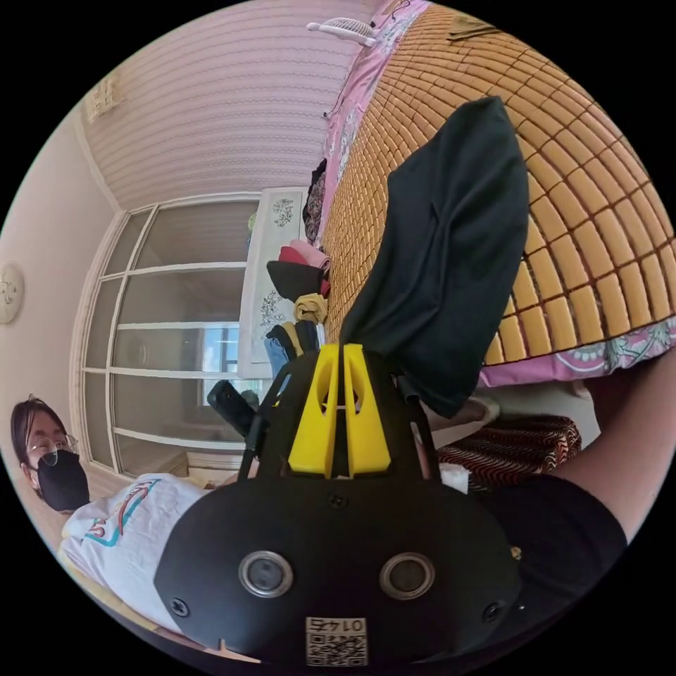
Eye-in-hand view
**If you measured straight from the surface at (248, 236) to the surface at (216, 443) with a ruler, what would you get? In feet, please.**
Roughly 6.2 feet

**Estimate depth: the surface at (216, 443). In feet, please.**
Roughly 4.1 feet

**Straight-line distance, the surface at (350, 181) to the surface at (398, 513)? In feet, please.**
Roughly 2.7 feet

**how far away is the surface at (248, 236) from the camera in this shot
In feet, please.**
Roughly 5.5 feet

